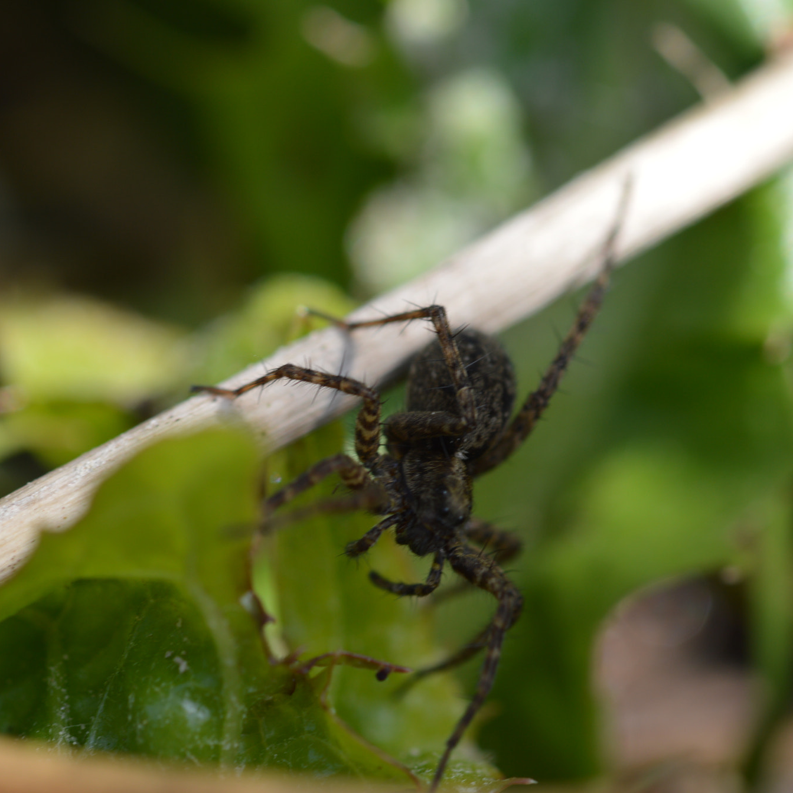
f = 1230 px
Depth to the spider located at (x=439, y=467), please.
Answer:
About 1.6 inches from the camera.
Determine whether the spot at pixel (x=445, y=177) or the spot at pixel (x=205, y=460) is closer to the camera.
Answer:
The spot at pixel (x=205, y=460) is closer to the camera.
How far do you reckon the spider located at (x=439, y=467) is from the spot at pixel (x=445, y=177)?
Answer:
approx 0.6 inches
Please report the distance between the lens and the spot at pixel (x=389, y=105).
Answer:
2.0 inches from the camera.
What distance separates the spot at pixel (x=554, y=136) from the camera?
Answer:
The camera is 2.0 inches from the spot at pixel (x=554, y=136).
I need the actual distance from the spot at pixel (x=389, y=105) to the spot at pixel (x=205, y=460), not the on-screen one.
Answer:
Just about 1.2 inches.
